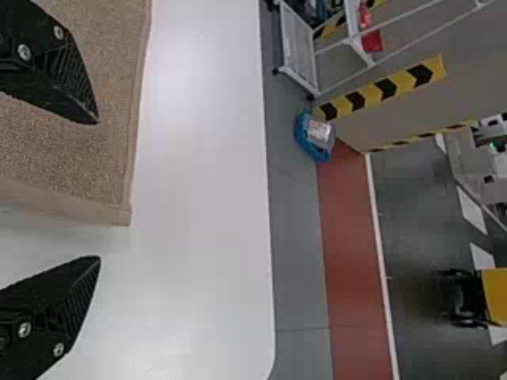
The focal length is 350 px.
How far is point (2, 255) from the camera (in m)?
0.210
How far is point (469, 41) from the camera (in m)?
1.742
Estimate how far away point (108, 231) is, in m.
0.262
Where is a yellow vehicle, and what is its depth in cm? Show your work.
Location: (495, 295)
Edge pixels: (491, 269), (491, 323)
Size in pixels = 323 - 269 = 54 px
Real size ≈ 54.7 cm
Depth = focal length * real size / size in pixels = 350 * 54.7 / 54 = 354.5 cm
